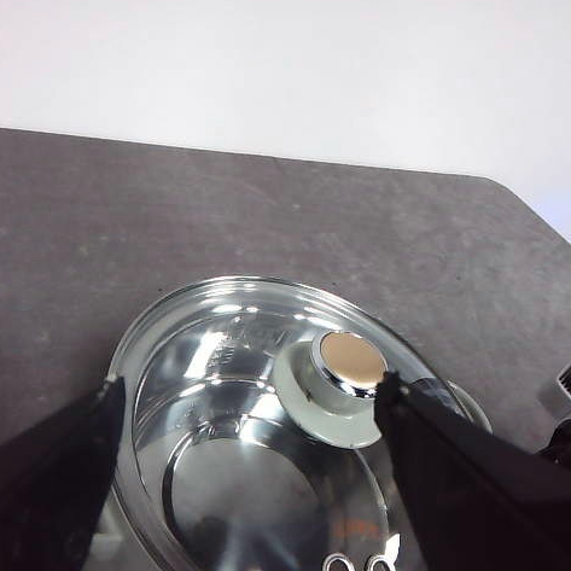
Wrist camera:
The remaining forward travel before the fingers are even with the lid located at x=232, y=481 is 22.6 cm.
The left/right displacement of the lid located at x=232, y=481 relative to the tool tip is 1.6 cm left.
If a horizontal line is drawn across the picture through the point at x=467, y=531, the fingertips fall above it.
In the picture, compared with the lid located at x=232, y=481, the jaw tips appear higher.
